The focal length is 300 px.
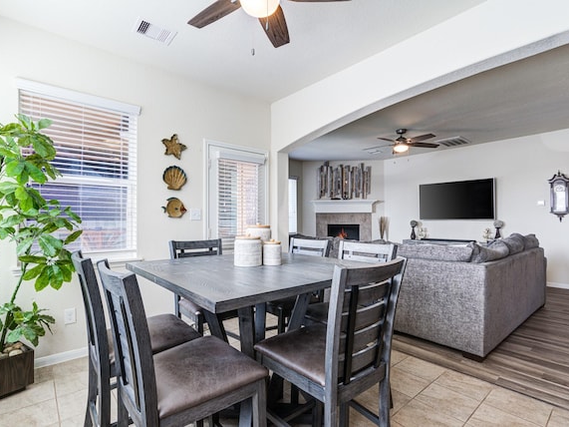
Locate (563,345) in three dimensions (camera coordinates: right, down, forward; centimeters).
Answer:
(258, 122, 292)

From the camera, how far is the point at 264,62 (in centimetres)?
303

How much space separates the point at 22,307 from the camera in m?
2.31

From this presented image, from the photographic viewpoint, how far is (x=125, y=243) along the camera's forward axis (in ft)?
9.51

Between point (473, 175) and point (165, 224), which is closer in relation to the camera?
point (165, 224)

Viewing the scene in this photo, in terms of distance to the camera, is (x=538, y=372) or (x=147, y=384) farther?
(x=538, y=372)

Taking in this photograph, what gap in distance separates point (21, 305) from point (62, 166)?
3.85ft

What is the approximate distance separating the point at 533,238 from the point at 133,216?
4.79 m

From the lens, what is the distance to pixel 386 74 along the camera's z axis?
9.37ft

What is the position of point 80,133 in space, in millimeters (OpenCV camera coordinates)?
(-1835, -720, 2636)

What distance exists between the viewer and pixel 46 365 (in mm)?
2372

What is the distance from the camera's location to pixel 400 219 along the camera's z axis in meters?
7.46

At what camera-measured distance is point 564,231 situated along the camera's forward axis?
539 cm

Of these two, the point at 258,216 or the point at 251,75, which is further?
the point at 258,216

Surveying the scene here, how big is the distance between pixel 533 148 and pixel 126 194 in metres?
6.74

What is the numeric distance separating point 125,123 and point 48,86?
0.64 m

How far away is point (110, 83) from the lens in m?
2.78

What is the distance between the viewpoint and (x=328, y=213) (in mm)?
7833

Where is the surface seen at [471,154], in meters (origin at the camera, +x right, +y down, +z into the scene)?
(3.85, -1.23, 6.42)

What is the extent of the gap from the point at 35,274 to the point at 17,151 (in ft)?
2.77

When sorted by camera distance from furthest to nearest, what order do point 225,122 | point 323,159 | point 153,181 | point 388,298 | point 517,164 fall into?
1. point 323,159
2. point 517,164
3. point 225,122
4. point 153,181
5. point 388,298

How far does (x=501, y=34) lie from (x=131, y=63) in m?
3.11

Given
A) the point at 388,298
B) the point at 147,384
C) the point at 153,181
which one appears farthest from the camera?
the point at 153,181
